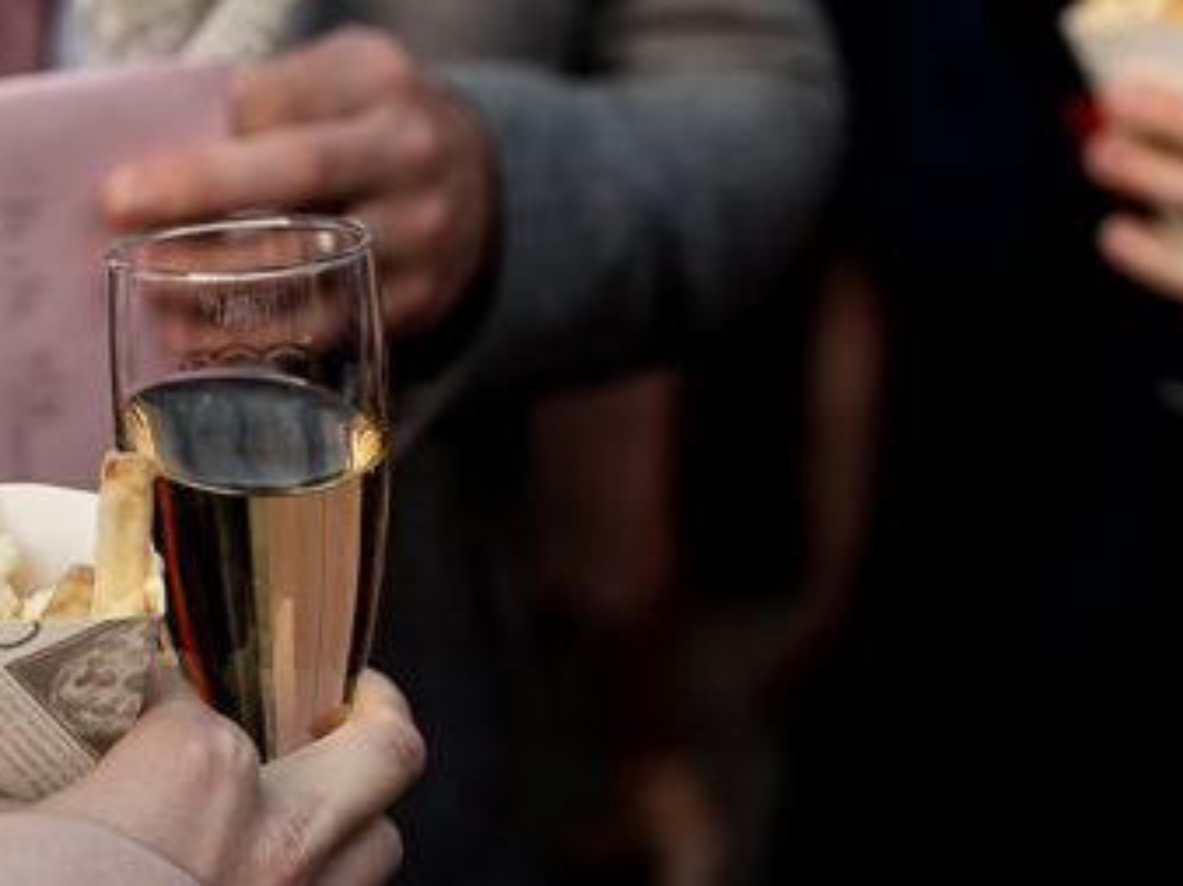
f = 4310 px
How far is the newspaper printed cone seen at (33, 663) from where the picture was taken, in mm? 891 mm
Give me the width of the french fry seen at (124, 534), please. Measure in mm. 11 mm
